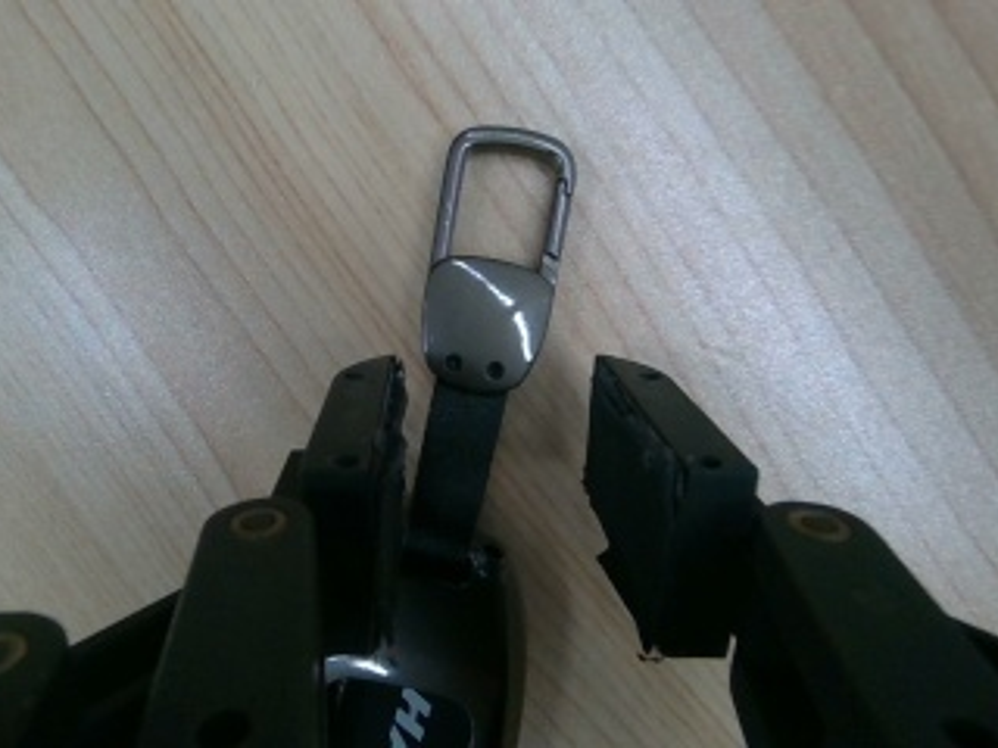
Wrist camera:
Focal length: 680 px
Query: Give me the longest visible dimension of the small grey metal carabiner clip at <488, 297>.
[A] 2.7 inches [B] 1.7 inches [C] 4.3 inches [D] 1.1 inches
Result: B
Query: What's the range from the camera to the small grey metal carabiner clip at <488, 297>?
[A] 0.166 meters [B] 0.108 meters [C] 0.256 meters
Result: B
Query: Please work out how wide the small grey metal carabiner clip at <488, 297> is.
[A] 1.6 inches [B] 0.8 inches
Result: B
